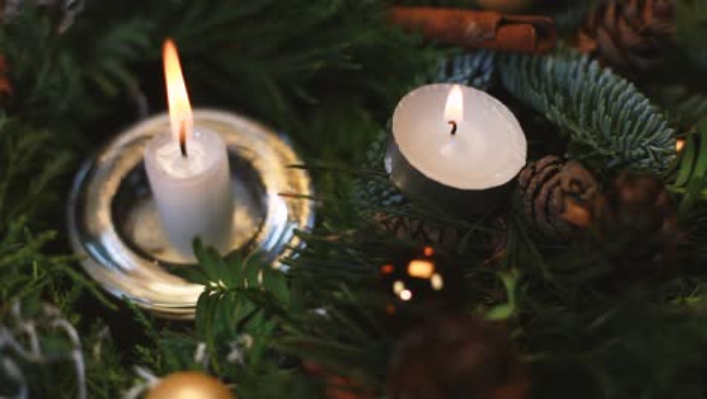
1. How wide does the candle holder base near [138, 228] measure?
0.076 metres.
2. How wide do my fingers need to spread to hold the cinnamon stick near [479, 27]?
0.011 metres.
3. Determine the length of the second candle flame near [177, 95].
0.032 metres.
